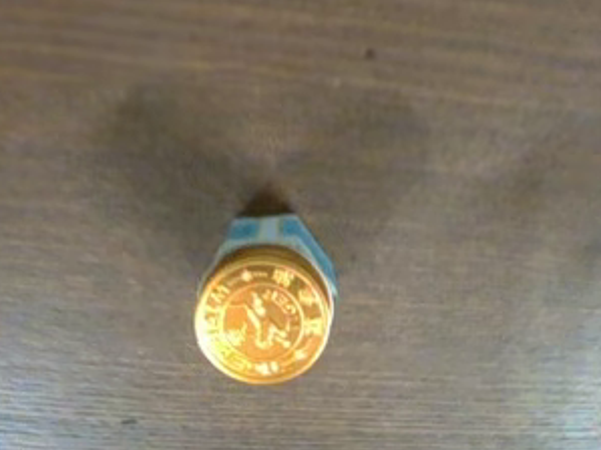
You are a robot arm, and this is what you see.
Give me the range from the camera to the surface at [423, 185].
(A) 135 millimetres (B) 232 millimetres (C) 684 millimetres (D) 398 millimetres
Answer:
B
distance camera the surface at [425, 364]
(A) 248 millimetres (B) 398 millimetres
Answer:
A
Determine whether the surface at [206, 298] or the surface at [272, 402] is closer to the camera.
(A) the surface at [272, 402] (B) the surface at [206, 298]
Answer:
B
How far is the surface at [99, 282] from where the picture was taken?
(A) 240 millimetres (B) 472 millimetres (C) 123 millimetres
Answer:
A
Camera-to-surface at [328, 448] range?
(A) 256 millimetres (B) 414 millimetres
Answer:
A
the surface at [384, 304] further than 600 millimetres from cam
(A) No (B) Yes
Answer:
A
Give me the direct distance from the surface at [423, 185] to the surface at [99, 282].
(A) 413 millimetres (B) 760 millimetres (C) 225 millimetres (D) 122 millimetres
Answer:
D
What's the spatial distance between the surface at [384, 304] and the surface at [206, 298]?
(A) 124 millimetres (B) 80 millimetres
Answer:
B
